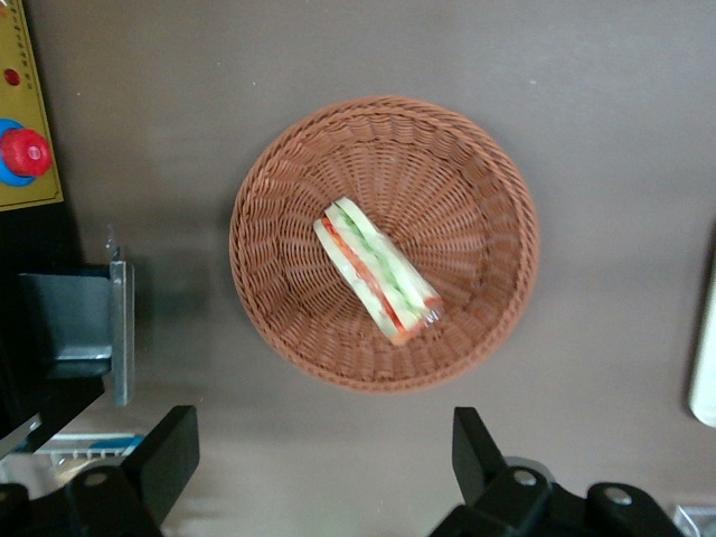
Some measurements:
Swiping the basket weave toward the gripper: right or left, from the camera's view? left
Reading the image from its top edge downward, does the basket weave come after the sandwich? no
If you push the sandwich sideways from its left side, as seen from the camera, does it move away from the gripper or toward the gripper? away from the gripper
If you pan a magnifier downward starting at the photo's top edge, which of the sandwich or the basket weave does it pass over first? the basket weave
